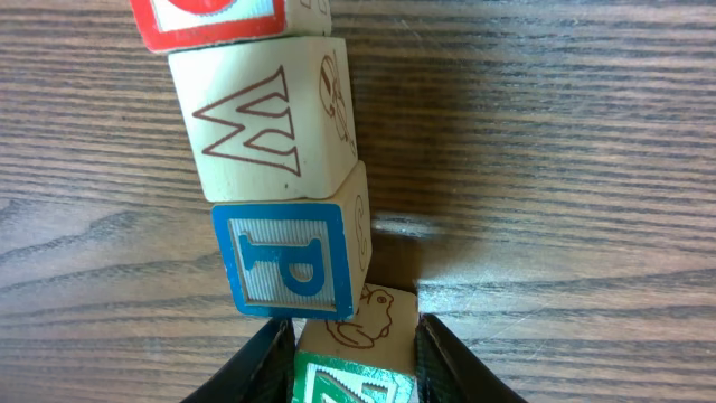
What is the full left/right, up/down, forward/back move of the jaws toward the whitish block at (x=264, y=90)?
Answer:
Left 1.6 centimetres; up 6.2 centimetres; back 0.3 centimetres.
